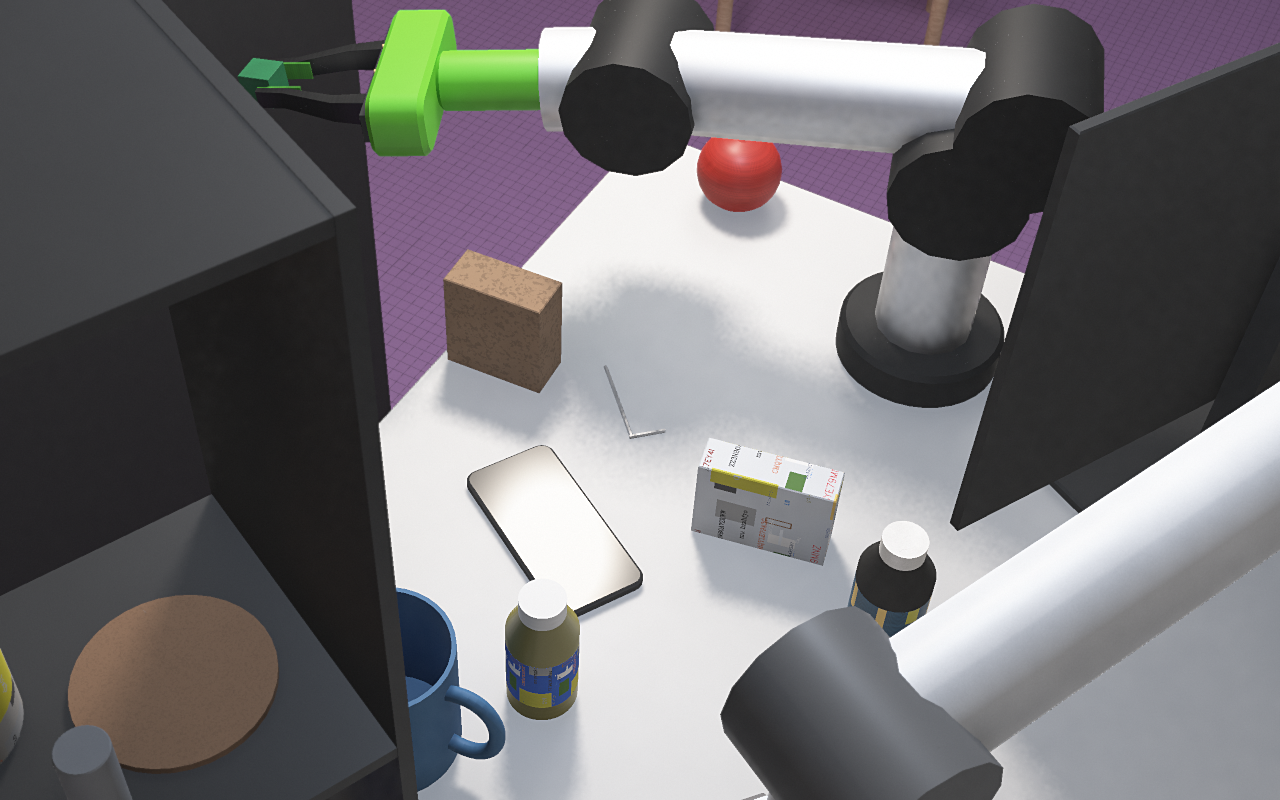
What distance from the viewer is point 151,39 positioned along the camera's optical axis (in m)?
0.523

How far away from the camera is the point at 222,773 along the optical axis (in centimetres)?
67.3

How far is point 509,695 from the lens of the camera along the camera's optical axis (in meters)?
1.046

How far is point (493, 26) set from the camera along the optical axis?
3193 millimetres

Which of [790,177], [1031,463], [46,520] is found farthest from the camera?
[790,177]

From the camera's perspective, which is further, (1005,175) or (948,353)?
(948,353)

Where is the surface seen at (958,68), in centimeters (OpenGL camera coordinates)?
(21.4, 22.3, -109.0)

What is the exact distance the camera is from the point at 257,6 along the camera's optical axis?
4.714ft

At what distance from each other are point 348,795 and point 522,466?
1.312 feet

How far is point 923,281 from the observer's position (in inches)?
46.78

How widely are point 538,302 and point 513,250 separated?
1584 millimetres

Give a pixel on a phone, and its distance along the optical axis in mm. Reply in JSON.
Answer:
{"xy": [554, 528], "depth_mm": 1141}

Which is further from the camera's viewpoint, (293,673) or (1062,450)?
(1062,450)

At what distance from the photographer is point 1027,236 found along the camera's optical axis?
9.315 ft

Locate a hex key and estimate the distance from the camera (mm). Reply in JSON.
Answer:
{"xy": [623, 413], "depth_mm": 1226}

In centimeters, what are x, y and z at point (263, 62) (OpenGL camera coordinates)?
(-28.4, 25.5, -122.4)

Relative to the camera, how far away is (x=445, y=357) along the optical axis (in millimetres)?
1261

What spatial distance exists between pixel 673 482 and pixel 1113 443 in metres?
0.311

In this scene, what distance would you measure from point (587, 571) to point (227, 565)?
1.327 feet
